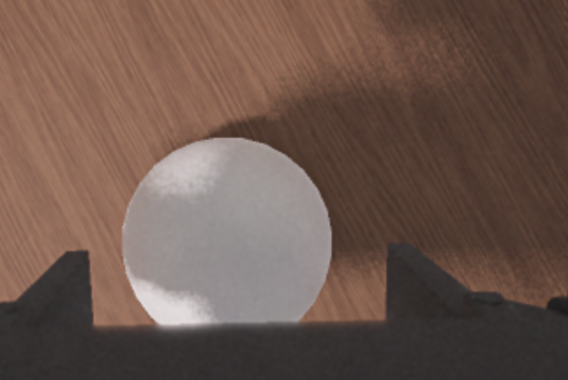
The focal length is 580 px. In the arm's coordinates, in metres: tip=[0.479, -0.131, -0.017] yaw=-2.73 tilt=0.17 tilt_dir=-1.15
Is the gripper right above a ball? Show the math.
Ball: at (226, 235)
Where the gripper would land: (236, 274)
Offset right in the picture ≈ -0.002 m
Offset up in the picture ≈ 0.011 m
Picture right, in the arm's axes = (cos(yaw), sin(yaw)) = (cos(-2.73), sin(-2.73)) = (-0.916, -0.400)
Picture up, in the arm's axes = (-sin(yaw), cos(yaw)) = (0.400, -0.916)
Move = offset right × picture right + offset up × picture up = -0.002 × (-0.916, -0.400) + 0.011 × (0.400, -0.916) = (0.006, -0.009) m
New position = tip + move = (0.479, -0.131) + (0.006, -0.009) = (0.485, -0.140) m
Distance to move = √(0.006² + (-0.009)²) = 0.011 m
Lined up (within 0.02 m)? 0.011 < 0.02, so yes
